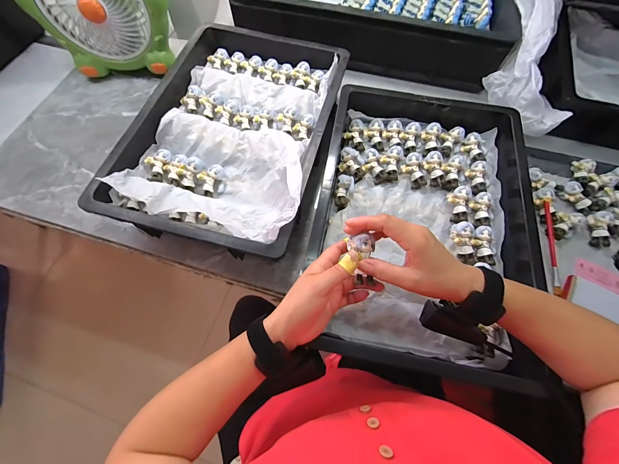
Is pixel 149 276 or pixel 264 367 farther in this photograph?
pixel 149 276

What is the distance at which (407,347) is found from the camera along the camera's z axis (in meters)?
0.363

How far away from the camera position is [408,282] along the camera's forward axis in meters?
0.289

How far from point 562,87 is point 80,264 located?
1875 mm

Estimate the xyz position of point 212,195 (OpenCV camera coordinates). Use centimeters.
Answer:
(-16.5, -6.2, 46.7)

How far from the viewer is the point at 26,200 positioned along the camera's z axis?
495 millimetres

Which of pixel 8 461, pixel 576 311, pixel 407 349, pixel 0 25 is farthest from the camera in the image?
pixel 8 461

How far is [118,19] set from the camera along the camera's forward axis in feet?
1.825

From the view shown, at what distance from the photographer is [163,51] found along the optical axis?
1.880 feet

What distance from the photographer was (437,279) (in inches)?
11.24

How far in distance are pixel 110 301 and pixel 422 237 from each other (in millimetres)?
1732

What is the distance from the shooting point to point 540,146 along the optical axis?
546 millimetres

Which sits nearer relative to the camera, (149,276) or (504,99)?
(504,99)

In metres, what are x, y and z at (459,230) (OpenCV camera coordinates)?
(0.230, -0.002, 0.422)

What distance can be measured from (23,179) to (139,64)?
0.322 m

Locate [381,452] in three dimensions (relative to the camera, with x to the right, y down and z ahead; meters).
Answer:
(0.061, 0.188, 0.234)

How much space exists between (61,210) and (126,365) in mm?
1414

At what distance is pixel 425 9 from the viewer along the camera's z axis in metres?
0.588

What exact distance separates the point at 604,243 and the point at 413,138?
338mm

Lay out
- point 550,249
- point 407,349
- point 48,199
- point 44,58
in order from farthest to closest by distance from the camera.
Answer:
point 44,58
point 48,199
point 550,249
point 407,349

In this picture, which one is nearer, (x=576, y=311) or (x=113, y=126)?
(x=576, y=311)

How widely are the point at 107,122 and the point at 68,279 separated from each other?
117.4cm

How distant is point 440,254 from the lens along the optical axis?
0.955ft
